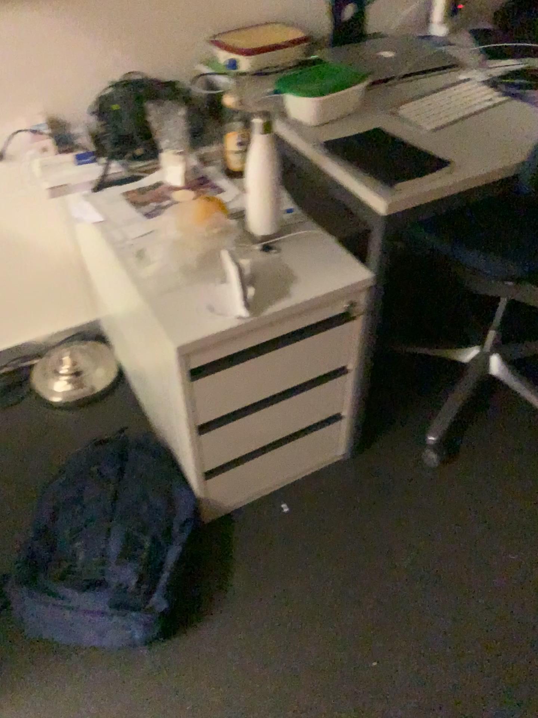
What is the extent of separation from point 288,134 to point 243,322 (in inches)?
16.7

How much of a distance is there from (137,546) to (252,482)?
31cm

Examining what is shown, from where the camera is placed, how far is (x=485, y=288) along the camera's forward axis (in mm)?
1650

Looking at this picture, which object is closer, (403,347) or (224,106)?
(224,106)

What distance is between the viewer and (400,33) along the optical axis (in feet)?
5.77

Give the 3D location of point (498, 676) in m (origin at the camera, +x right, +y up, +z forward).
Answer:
(0.47, -0.66, 1.21)

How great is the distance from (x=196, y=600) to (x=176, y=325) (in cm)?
65

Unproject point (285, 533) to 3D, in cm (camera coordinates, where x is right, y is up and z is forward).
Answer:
(4, -44, 145)

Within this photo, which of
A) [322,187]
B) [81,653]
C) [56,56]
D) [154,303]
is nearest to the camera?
[154,303]

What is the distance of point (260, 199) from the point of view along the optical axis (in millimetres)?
1223

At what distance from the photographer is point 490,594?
52.2 inches

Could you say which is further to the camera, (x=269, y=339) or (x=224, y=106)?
(x=224, y=106)

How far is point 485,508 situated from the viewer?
1.48m

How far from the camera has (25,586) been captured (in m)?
1.30

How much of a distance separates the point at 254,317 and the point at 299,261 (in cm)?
18

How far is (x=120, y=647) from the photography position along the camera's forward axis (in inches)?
49.0

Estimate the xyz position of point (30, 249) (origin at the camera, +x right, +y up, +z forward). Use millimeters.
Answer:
(-659, 283, 1666)

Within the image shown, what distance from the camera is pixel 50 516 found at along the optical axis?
1376mm

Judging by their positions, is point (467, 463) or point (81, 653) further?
point (467, 463)

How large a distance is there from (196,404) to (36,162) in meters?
0.76

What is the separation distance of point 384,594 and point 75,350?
1.14m

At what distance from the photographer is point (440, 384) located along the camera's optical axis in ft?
5.89

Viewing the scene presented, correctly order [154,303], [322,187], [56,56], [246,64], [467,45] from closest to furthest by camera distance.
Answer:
[154,303] < [56,56] < [246,64] < [467,45] < [322,187]
